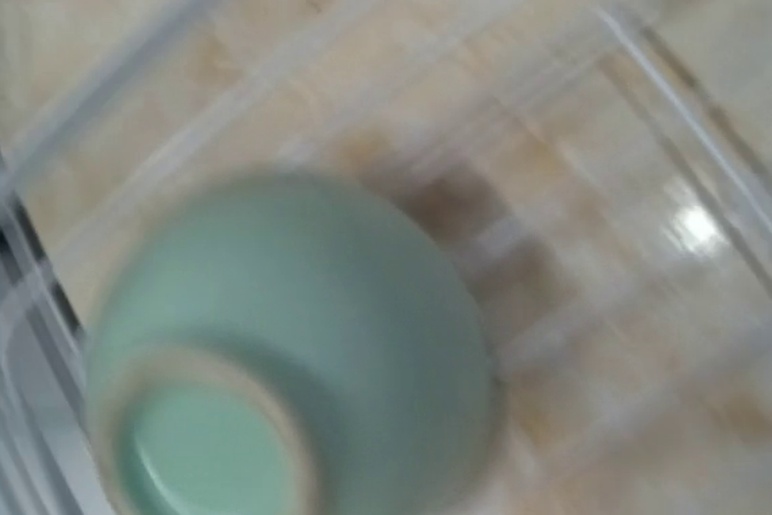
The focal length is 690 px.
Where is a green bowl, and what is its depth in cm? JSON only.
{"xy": [287, 392], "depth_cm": 13.7}
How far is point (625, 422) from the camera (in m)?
0.20
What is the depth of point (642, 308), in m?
0.21
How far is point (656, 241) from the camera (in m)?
0.21
